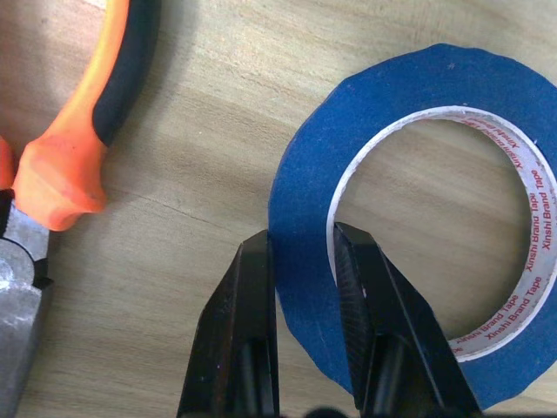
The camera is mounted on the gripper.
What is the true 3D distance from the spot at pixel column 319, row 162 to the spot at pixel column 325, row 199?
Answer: roughly 11mm
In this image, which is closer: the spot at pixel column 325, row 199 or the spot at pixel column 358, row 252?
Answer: the spot at pixel column 358, row 252
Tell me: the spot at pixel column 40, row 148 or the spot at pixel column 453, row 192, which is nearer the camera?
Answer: the spot at pixel column 40, row 148
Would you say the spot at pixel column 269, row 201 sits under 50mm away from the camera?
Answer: no
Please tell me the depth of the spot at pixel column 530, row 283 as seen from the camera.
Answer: roughly 127mm
